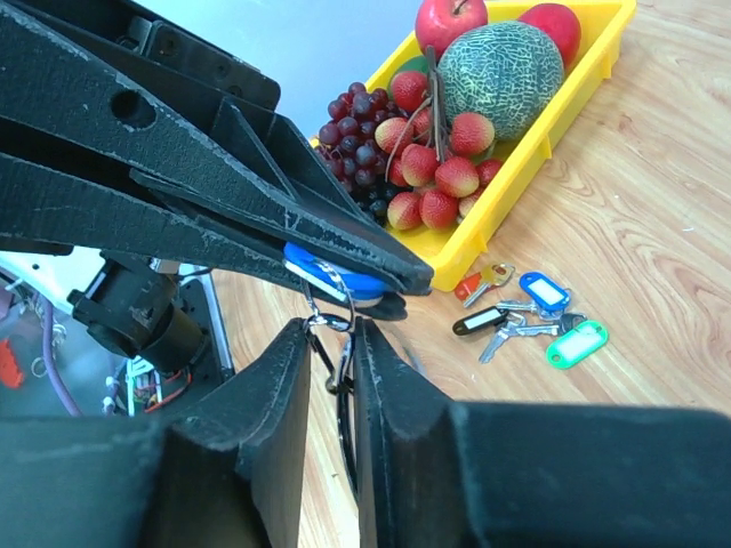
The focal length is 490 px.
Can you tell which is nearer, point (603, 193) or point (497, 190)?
point (497, 190)

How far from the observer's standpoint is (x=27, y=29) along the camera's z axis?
90mm

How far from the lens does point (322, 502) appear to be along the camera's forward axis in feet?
1.26

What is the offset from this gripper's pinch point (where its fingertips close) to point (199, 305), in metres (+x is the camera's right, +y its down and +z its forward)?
(-0.177, 0.019, 0.409)

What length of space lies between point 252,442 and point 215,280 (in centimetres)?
55.4

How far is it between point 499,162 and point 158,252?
41.8 centimetres

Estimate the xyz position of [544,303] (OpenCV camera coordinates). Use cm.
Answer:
(14.4, 2.3, 40.7)

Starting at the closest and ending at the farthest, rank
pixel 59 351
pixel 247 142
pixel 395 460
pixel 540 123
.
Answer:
pixel 395 460, pixel 247 142, pixel 540 123, pixel 59 351

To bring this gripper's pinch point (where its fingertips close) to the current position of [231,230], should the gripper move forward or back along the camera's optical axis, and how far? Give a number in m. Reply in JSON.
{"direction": "back", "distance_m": 0.032}

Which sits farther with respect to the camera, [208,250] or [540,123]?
[540,123]

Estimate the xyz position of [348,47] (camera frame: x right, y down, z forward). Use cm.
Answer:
(-2.4, -31.6, 67.9)

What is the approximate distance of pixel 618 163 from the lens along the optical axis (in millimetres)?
472

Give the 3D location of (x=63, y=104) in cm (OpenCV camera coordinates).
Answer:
(-6.4, -3.6, 9.8)

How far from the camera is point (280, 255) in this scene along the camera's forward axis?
0.390 ft

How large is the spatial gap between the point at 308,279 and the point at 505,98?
40.0 cm

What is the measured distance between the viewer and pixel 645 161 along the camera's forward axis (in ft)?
1.51

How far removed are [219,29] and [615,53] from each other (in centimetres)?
45.7

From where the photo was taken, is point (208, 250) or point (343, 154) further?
point (343, 154)

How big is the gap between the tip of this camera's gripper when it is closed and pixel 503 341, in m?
0.29

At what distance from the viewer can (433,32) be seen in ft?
1.72

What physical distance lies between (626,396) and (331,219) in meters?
0.31

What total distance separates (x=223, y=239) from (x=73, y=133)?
3.9cm

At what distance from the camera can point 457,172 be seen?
1.457 feet

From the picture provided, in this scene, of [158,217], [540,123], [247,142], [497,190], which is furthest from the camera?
[540,123]

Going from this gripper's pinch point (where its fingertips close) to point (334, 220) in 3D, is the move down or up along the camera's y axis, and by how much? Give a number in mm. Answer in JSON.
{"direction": "up", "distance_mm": 31}

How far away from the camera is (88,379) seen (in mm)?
564

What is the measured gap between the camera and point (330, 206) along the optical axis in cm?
14.2
